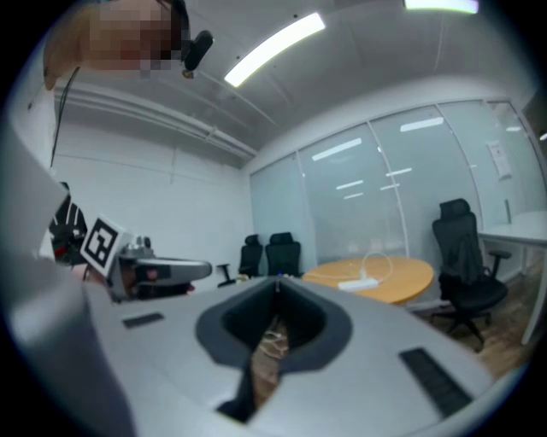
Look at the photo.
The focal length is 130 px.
Checking: how far is the point at 252,176 from the point at 374,243? Give it in metres. Digits only.
Answer: 2.23
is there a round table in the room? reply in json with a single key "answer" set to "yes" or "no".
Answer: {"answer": "yes"}
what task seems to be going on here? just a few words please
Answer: testing or operating a robot gripper
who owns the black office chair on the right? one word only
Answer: unknown
Distance between the point at 255,222 and the strip located at 358,284 please
Give it in metres. Digits only.
Answer: 1.89
